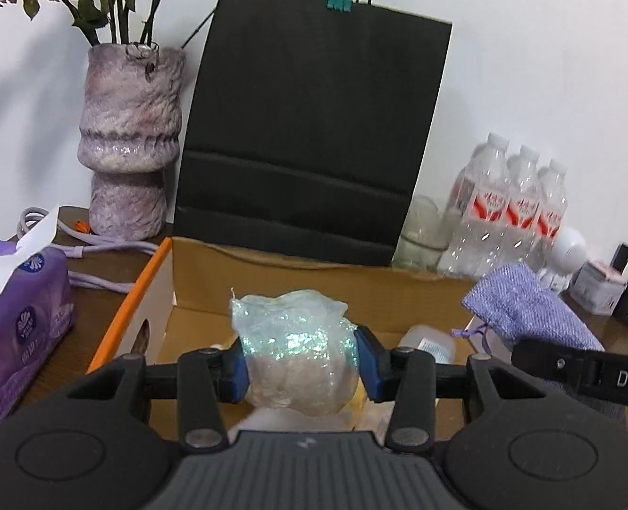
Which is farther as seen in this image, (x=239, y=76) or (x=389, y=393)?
(x=239, y=76)

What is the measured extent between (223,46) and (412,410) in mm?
354

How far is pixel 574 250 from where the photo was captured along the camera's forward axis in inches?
17.92

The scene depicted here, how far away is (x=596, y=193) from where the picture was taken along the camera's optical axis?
487 millimetres

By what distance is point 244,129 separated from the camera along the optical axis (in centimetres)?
34.0

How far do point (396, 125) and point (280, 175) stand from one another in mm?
131

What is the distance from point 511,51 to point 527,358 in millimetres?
456

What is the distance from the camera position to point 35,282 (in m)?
0.19

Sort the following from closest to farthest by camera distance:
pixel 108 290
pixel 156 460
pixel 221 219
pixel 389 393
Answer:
pixel 156 460 → pixel 389 393 → pixel 108 290 → pixel 221 219

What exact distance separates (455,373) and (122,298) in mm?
300

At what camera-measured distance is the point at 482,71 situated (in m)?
0.41

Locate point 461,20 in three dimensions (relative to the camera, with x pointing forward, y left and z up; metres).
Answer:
(0.378, -0.206, 0.321)

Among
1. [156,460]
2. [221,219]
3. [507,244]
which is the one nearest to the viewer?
[156,460]

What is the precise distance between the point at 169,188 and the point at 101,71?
182 mm

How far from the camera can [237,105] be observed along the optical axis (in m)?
0.33

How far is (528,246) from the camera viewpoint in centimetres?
47.6

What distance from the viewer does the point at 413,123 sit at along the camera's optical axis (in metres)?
0.33

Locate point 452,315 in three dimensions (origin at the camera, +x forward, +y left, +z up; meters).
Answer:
(0.347, -0.145, -0.064)

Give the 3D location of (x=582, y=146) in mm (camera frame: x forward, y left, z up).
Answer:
(451, -457, 181)

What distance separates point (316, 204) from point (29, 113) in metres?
0.50

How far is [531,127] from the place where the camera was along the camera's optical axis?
0.44 meters

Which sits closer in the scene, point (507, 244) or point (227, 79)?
point (227, 79)

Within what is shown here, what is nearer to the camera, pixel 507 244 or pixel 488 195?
pixel 488 195
